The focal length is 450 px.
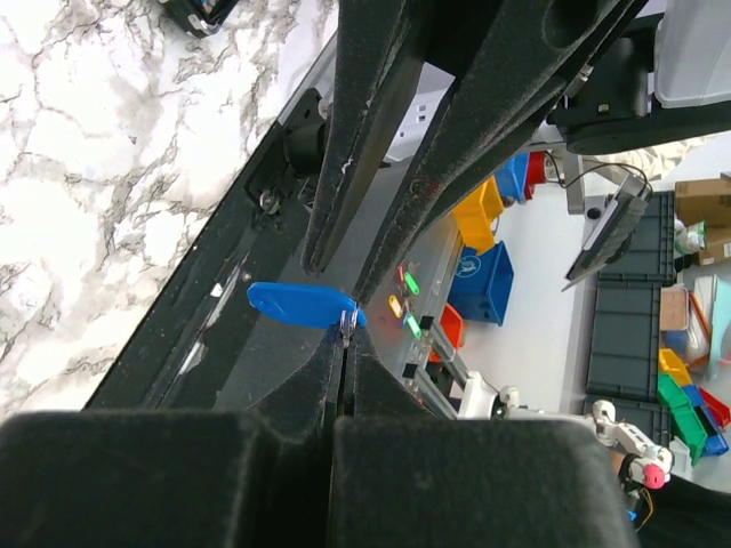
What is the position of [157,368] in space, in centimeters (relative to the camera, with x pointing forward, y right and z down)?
(44.5, -21.2, 8.9)

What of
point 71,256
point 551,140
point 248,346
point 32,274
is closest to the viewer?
point 32,274

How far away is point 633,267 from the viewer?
2.364 m

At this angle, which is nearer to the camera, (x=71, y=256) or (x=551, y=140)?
(x=71, y=256)

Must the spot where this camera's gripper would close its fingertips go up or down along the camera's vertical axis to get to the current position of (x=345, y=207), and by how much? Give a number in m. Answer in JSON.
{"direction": "up", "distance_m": 0.037}

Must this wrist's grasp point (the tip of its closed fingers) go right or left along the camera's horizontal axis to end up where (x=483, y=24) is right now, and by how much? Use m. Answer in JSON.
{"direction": "right", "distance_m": 0.037}

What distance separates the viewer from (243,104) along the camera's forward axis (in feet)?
1.733

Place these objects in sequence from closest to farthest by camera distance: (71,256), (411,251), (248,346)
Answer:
(71,256) < (248,346) < (411,251)

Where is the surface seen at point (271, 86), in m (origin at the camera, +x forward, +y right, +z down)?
(0.565, -0.124, -0.245)

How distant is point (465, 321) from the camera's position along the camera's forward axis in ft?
8.713

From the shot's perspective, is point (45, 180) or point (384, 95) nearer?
point (384, 95)

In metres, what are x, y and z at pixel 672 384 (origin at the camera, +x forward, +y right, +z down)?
(1.978, 1.357, 0.468)

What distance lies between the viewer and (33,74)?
0.350m

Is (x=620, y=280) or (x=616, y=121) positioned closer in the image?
(x=616, y=121)

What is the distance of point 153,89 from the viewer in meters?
0.433

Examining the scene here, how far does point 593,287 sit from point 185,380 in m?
2.415

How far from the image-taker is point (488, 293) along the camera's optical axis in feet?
7.697

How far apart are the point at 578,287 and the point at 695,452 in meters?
0.940

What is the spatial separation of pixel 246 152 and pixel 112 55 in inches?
6.55

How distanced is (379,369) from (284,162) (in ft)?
1.700

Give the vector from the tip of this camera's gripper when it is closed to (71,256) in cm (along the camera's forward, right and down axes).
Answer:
(22.8, -24.7, -3.9)

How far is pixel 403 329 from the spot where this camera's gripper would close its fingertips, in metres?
0.724

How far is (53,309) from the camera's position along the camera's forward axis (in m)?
0.367

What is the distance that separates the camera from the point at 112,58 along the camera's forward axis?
0.400 meters

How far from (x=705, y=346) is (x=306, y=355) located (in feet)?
7.261

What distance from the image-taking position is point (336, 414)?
7.9 cm

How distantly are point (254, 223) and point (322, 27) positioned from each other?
1.059ft
